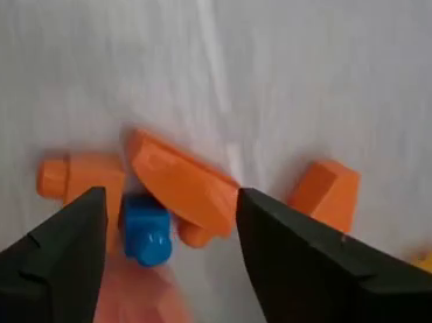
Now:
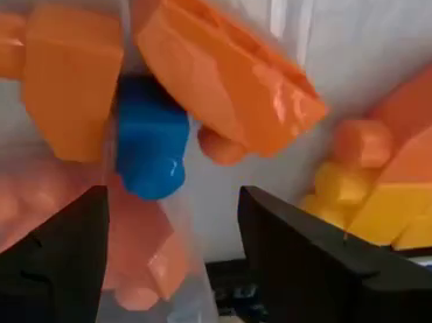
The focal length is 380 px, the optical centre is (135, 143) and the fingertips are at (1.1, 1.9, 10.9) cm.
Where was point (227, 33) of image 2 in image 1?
[184, 159]
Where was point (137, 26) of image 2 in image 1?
[131, 159]
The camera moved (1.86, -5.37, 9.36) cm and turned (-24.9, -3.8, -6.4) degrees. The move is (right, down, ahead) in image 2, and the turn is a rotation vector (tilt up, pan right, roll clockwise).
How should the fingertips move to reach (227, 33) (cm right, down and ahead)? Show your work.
Same point in image 1: (184, 159)
Lens distortion: small
Corrected for the turn = (184, 159) rotated by (24.9, 3.8, 6.4) degrees = (223, -7)
Shift in y = -7 − 33 = -40 px
Pixels from centre = -7 − 143 = -150 px
Depth = (focal length × move down − pixels from centre × move ahead) / shift = (380 × (-5.37) − (-150) × 9.36) / (-40) = (-2040.6 − (-1404)) / (-40) = -636.6 / (-40) = 15.9 cm
Right of the camera = (x − centre x) × depth / focal length = (227 − 135) × 15.9 / 380 = 3.8 cm
Down from the camera = (y − centre y) × depth / focal length = (33 − 143) × 15.9 / 380 = -4.6 cm
Offset = (right, down, depth) − fingertips = (3.8, -4.6, 15.9) − (1.1, 1.9, 10.9) = (2.7, -6.5, 5.0) cm
If I closed now, would that point be between the fingertips? no
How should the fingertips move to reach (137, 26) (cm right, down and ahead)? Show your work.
Same point in image 1: (131, 159)
Lens distortion: small
Corrected for the turn = (131, 159) rotated by (24.9, 3.8, 6.4) degrees = (165, -13)
Shift in y = -13 − 26 = -39 px
Pixels from centre = -13 − 143 = -156 px
Depth = (focal length × move down − pixels from centre × move ahead) / shift = (380 × (-5.37) − (-156) × 9.36) / (-39) = (-2040.6 − (-1460.16)) / (-39) = -580.44 / (-39) = 14.9 cm
Right of the camera = (x − centre x) × depth / focal length = (137 − 135) × 14.9 / 380 = 0.1 cm
Down from the camera = (y − centre y) × depth / focal length = (26 − 143) × 14.9 / 380 = -4.6 cm
Offset = (right, down, depth) − fingertips = (0.1, -4.6, 14.9) − (1.1, 1.9, 10.9) = (-1.0, -6.5, 4.0) cm
If I closed now, would that point be between the fingertips? no
